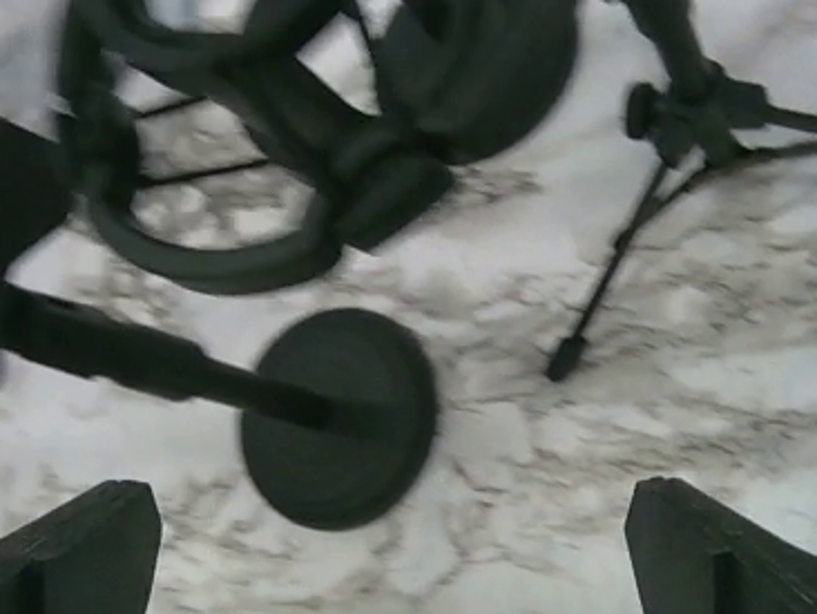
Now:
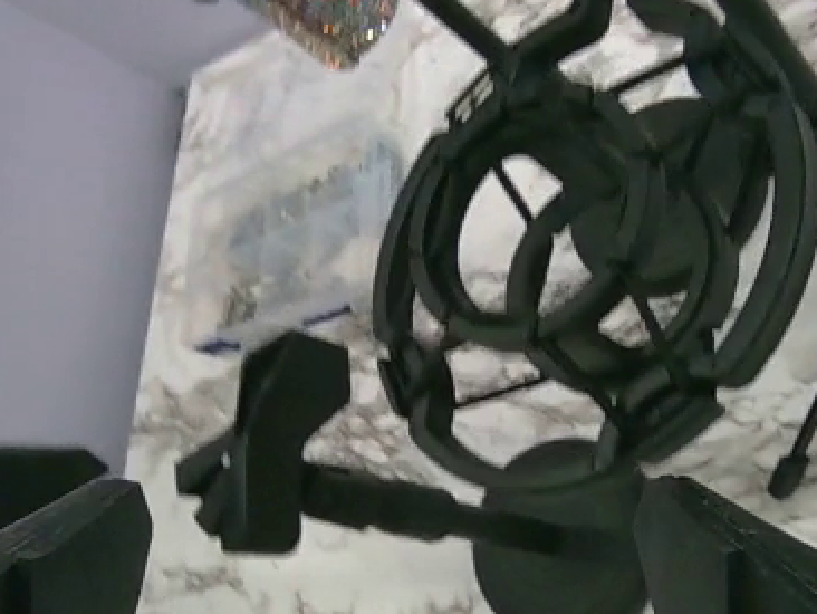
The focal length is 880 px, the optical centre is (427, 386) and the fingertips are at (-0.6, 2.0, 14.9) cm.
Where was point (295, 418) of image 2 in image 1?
out of view
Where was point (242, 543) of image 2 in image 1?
out of view
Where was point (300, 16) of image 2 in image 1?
out of view
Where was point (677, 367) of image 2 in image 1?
[404, 120]
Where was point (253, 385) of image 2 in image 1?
out of view
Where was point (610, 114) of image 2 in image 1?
out of view
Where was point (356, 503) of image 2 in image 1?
[81, 346]
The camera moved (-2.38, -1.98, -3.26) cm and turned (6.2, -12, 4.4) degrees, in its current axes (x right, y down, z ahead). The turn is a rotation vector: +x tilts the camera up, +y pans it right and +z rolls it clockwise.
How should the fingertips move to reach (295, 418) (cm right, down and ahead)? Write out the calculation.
Match in image 1: out of view, so can't triangulate
Depth ≈ 30.1 cm
Right of the camera = (x - centre x) * depth / focal length = (295 - 427) * 30.1 / 880 = -4.5 cm
Down from the camera = (y - centre y) * depth / focal length = (418 - 386) * 30.1 / 880 = 1.1 cm
Offset = (right, down, depth) - fingertips = (-4.5, 1.1, 30.1) - (-0.6, 2.0, 14.9) = (-3.9, -0.9, 15.2) cm
Would the fingertips close on that exact spot? no
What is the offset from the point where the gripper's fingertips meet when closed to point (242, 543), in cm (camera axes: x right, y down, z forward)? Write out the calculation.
Match in image 1: out of view, so can't triangulate
Depth ≈ 29.4 cm
Right of the camera = (x - centre x) * depth / focal length = (242 - 427) * 29.4 / 880 = -6.2 cm
Down from the camera = (y - centre y) * depth / focal length = (543 - 386) * 29.4 / 880 = 5.2 cm
Offset = (right, down, depth) - fingertips = (-6.2, 5.2, 29.4) - (-0.6, 2.0, 14.9) = (-5.6, 3.2, 14.5) cm
Would the fingertips close on that exact spot? no
